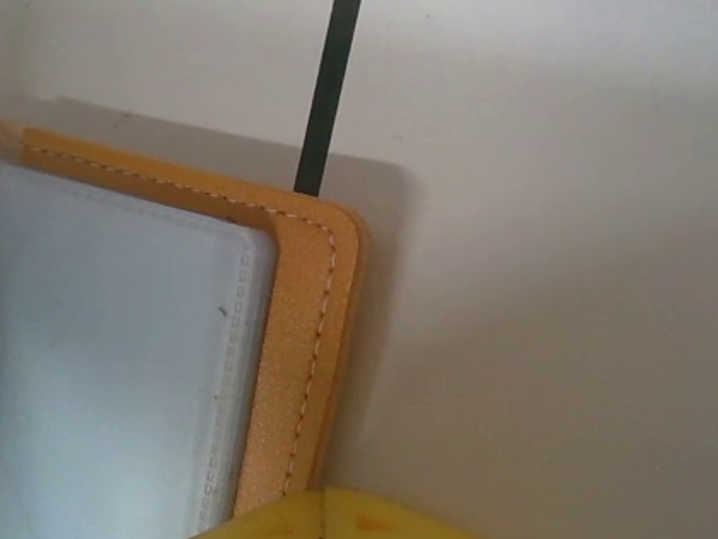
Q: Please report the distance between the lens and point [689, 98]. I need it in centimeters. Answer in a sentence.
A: It's about 8.1 cm away.
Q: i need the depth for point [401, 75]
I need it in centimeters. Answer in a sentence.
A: Point [401, 75] sits about 9.1 cm away.
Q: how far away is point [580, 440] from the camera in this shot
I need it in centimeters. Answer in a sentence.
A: That's 8.7 cm.
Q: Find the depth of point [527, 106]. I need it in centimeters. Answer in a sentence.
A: The depth is 8.7 cm.
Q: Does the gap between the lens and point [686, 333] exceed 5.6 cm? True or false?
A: True.
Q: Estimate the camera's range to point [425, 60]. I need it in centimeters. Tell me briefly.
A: Looks like 9.0 cm.
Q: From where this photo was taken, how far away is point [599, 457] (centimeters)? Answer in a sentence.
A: That's 8.7 cm.
